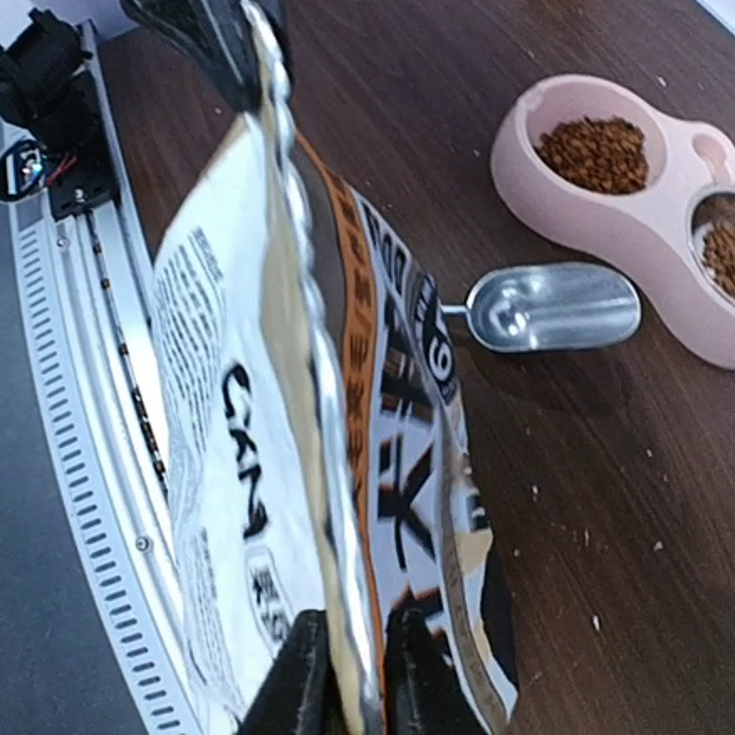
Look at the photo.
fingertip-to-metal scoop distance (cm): 31
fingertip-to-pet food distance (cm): 44
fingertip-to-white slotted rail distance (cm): 37
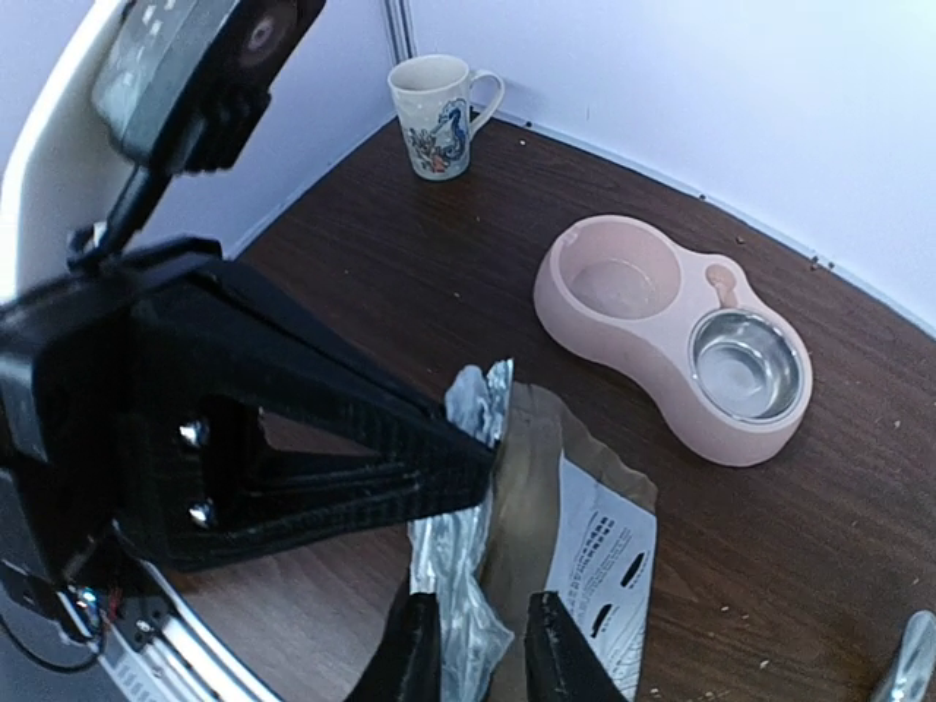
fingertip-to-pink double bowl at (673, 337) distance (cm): 38
